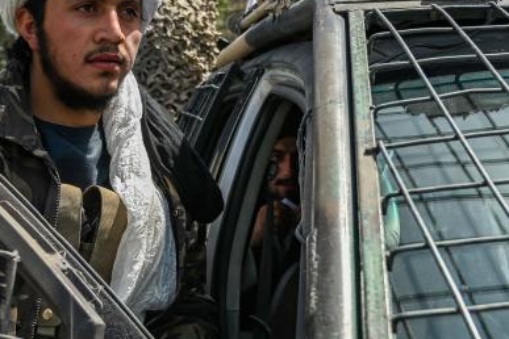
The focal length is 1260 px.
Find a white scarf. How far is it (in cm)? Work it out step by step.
Location: (142, 208)
Opposite edges: (126, 74), (150, 310)
Apparent size = √((150 - 126)² + (310 - 74)²) = 237 px
Real size ≈ 32.7 cm
Distance = focal length × real size / apparent size = 1260 × 32.7 / 237 = 173.8 cm
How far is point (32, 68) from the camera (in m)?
1.851
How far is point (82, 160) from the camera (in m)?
1.799
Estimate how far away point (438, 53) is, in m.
1.634
